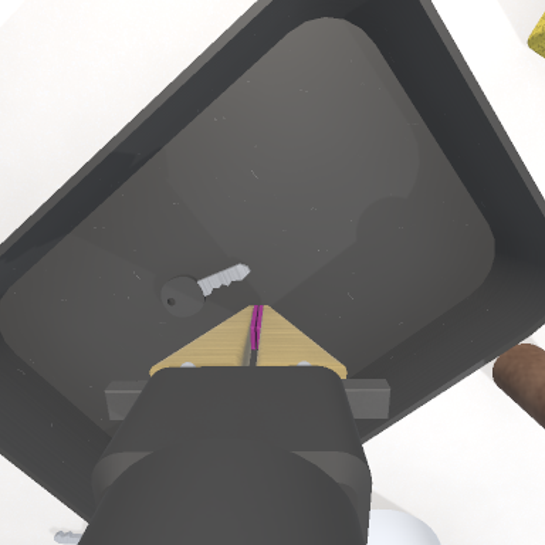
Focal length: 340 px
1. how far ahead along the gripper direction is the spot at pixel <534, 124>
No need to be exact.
1 cm
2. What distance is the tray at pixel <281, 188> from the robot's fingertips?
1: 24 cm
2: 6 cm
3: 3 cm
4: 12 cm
2
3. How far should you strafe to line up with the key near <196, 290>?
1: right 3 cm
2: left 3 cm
2
